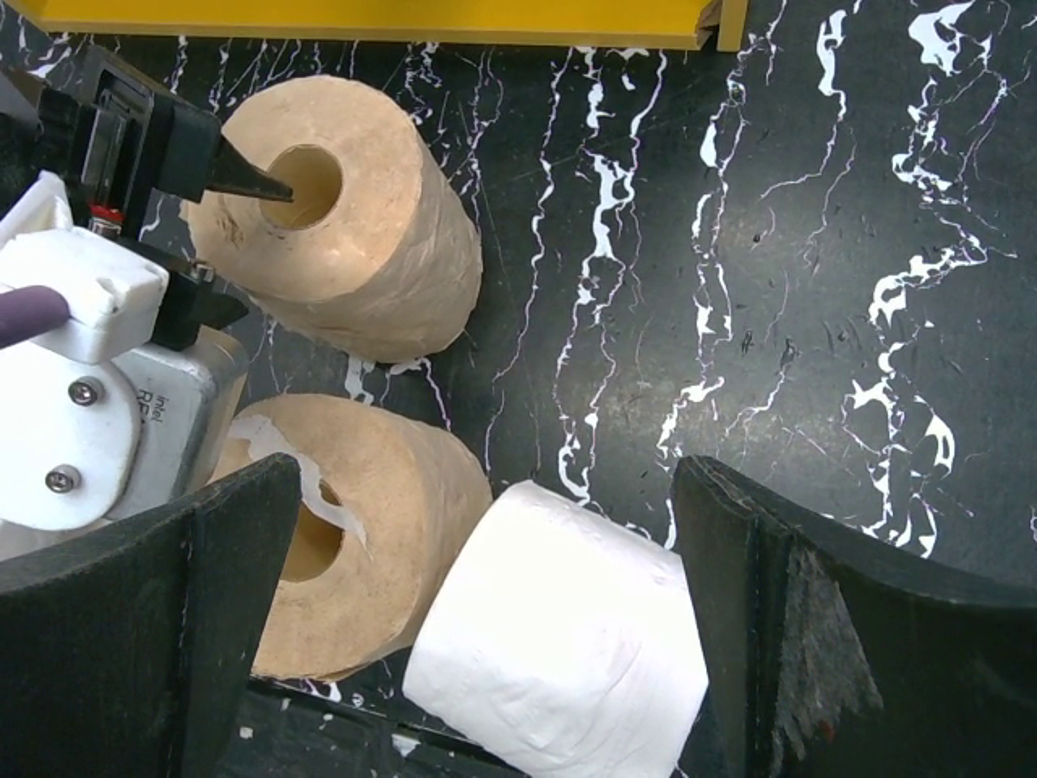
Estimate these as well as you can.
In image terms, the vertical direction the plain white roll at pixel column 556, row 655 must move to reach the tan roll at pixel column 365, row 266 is up.
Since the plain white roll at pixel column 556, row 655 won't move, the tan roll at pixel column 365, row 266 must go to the right in the image to meet it.
